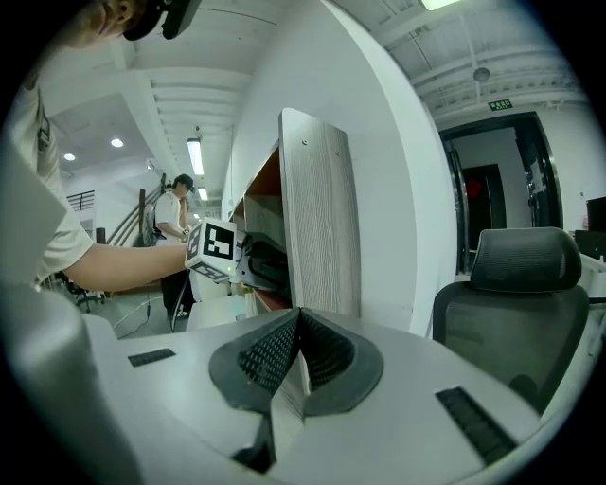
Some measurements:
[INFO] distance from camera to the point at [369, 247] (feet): 0.7
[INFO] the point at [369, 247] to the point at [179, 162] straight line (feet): 12.1
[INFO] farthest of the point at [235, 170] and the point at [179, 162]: point at [179, 162]
